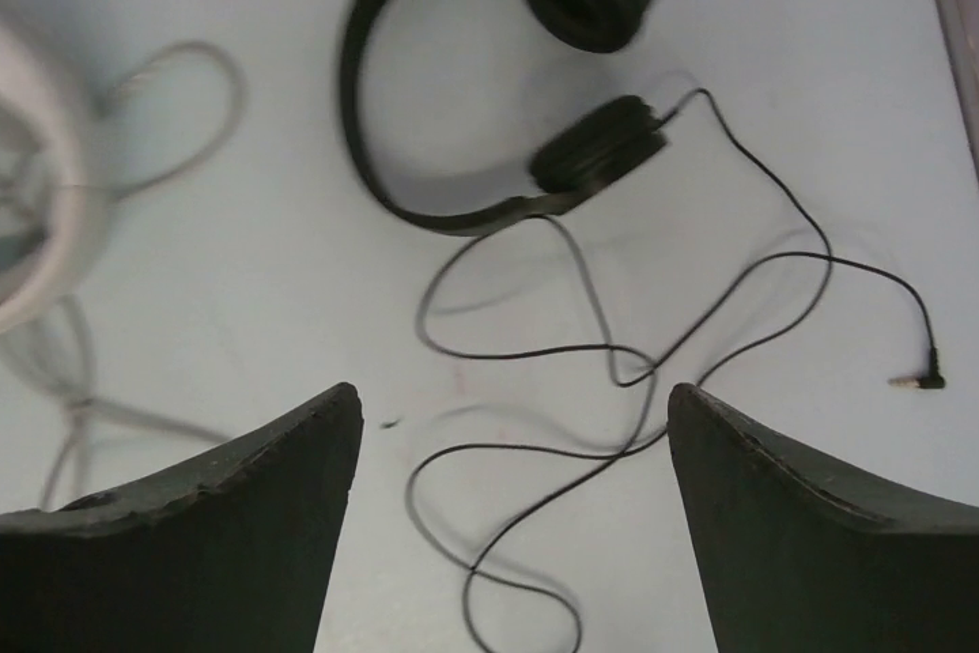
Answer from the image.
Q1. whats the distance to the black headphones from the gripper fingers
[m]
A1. 0.173 meters

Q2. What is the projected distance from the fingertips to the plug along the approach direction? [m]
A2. 0.109 meters

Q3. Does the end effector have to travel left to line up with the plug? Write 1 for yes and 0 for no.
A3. 0

